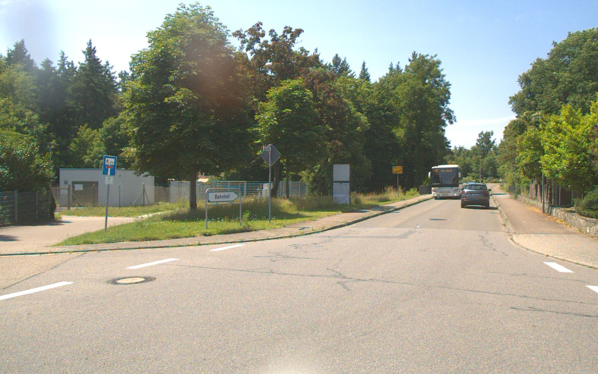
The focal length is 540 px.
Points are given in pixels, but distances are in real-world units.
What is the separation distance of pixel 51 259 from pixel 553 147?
18136mm

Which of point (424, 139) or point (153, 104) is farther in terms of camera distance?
point (424, 139)

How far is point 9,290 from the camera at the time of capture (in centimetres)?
810

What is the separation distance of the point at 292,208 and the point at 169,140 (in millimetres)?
7495

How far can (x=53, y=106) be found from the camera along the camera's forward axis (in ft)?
252

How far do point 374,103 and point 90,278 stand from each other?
62834mm

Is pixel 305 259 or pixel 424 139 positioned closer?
pixel 305 259

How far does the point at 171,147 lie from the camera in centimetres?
2660

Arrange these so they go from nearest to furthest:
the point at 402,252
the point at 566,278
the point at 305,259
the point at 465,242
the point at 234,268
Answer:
the point at 566,278 < the point at 234,268 < the point at 305,259 < the point at 402,252 < the point at 465,242

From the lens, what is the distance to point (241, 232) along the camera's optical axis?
1736 cm

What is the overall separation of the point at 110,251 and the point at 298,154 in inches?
669

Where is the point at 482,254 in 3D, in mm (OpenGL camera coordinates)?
(4184, -1458, -12178)

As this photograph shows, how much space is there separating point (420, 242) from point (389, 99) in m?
61.6

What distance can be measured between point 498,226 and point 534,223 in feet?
4.79

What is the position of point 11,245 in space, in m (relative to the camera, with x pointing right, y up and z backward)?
(-7.92, -1.54, -15.04)

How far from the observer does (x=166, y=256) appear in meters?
11.8

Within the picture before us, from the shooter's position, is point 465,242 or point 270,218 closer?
point 465,242

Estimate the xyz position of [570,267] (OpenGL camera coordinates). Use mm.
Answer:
(5243, -1482, -10285)

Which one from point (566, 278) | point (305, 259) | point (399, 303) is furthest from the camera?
point (305, 259)

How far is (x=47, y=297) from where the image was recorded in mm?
7583

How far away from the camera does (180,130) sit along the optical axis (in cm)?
2379

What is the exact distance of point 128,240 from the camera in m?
15.1

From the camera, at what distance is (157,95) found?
2411 cm
